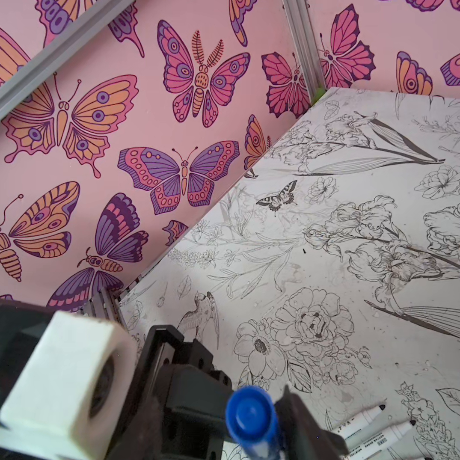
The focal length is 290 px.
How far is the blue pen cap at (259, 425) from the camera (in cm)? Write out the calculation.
True size ~ 1.4 cm
Edge pixels: (228, 431), (277, 422)
Size in pixels = sqrt((277 - 228)**2 + (431 - 422)**2) = 50 px
Distance = focal length * true size / size in pixels = 290 * 1.4 / 50 = 8.1 cm
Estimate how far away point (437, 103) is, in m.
0.509
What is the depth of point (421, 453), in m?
0.283
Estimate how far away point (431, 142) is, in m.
0.474
